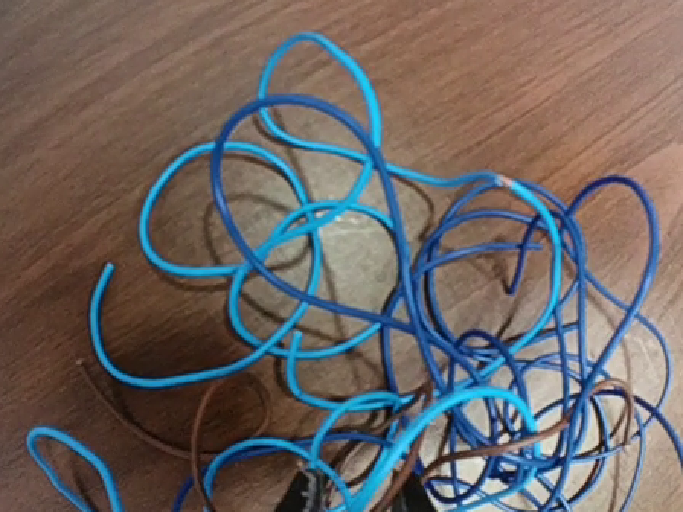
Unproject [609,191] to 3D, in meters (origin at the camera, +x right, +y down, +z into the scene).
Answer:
(0.095, -0.022, 0.164)

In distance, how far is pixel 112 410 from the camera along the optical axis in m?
0.131

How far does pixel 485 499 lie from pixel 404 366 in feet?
0.161

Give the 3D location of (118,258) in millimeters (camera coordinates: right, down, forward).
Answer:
(-63, 1, 137)

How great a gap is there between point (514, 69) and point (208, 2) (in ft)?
0.348

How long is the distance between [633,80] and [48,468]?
245 millimetres

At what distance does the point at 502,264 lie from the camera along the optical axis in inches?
6.08

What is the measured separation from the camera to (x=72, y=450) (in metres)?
0.129

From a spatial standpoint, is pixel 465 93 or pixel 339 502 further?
pixel 465 93

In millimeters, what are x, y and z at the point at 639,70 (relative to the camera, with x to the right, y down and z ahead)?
(120, -73, 173)

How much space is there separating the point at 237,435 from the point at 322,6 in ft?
0.442

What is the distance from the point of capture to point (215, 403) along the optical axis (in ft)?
0.450

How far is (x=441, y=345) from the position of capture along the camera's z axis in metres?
0.140

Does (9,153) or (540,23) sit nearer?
(9,153)

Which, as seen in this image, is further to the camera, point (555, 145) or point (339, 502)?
point (555, 145)

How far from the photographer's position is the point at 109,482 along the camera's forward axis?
12.9 cm

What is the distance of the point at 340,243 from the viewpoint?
0.147 m

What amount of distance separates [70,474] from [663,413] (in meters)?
0.200

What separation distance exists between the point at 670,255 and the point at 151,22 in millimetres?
200

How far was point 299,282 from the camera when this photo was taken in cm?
14.4

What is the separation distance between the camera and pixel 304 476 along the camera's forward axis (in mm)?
91
